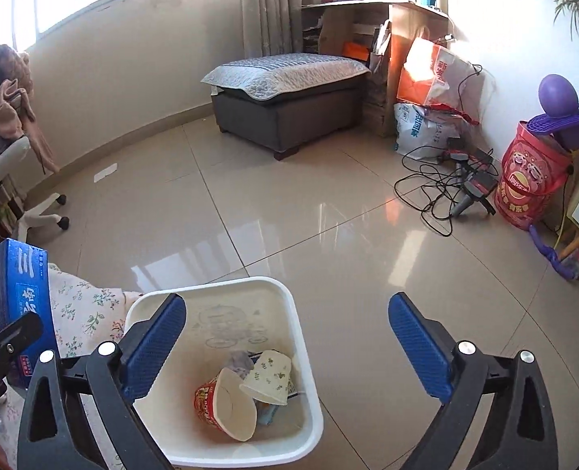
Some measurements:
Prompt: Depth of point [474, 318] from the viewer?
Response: 0.462 meters

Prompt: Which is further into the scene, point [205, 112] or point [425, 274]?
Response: Point [205, 112]

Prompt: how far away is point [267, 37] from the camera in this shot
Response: 1.107 meters

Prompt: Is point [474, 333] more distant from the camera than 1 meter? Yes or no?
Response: No

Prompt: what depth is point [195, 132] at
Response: 1.312 meters

